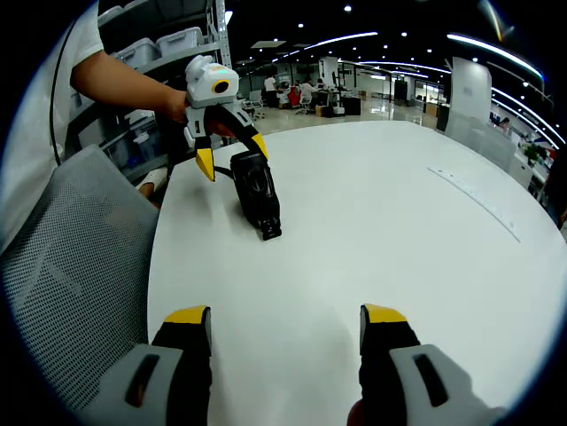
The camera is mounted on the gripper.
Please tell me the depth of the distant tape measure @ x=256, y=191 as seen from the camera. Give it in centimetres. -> 21.8
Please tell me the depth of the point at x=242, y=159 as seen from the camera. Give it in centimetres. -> 21.8
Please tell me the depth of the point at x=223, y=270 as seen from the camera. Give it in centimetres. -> 19.6
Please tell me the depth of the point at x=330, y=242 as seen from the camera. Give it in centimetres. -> 21.2
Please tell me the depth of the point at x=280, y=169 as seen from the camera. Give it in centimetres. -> 37.0
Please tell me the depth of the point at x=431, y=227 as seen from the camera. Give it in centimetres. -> 20.8
